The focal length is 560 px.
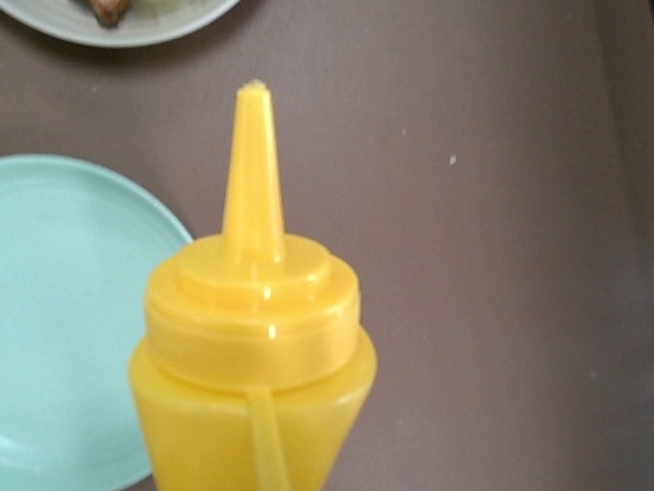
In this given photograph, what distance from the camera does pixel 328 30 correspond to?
34.3 centimetres

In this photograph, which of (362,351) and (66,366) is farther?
(66,366)

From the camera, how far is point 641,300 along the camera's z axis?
1.256 ft

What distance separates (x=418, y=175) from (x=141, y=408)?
0.947ft

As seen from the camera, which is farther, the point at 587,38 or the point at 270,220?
the point at 587,38

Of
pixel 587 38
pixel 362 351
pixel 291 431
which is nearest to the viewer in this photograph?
pixel 291 431

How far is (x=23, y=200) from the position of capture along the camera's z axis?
307 mm

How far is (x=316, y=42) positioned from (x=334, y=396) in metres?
0.293

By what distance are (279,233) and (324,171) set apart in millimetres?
258

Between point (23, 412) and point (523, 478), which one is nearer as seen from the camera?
point (23, 412)

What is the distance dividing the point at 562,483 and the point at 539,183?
0.685ft

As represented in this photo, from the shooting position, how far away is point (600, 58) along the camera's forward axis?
0.368 metres

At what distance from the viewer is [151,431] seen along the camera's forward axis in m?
0.089

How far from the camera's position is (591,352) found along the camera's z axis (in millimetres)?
380

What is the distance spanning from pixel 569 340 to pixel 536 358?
2.6 centimetres

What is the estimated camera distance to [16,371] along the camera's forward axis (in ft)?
1.042

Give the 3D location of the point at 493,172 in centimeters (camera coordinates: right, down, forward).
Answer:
(10.6, -4.6, 36.3)

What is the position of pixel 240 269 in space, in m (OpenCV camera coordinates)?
(-0.014, 0.004, 0.090)

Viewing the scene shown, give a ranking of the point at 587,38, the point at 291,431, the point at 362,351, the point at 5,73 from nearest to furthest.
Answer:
the point at 291,431 < the point at 362,351 < the point at 5,73 < the point at 587,38

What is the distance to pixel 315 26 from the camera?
0.341 meters

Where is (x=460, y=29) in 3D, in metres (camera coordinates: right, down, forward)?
(0.082, -0.133, 0.354)

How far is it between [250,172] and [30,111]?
28.7 cm

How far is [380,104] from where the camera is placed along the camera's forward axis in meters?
0.349
